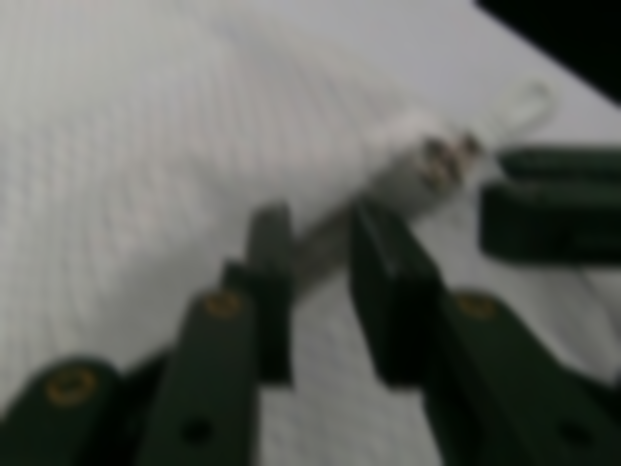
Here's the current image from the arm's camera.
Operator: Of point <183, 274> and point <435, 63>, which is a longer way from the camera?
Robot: Point <435, 63>
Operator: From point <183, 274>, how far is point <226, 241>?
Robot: 0.8 in
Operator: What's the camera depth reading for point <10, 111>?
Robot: 6.0 in
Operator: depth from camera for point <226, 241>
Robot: 5.9 in
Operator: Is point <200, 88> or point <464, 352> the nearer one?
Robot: Point <464, 352>
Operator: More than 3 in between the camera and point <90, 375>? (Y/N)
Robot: N
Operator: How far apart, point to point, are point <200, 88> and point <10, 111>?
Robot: 3.0 in
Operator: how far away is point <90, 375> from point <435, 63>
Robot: 10.5 in
